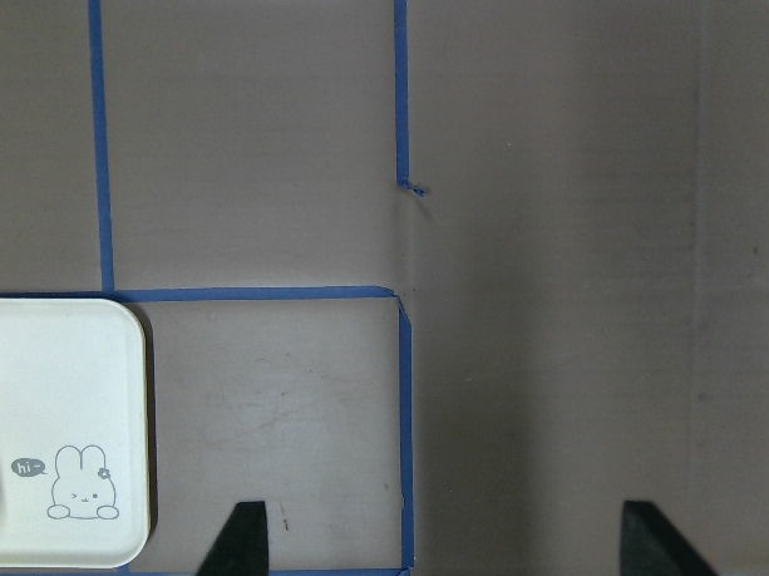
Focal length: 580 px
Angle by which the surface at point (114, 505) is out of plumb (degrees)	89
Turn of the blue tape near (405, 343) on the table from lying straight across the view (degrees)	89
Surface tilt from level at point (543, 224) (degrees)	0
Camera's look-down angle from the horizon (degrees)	87
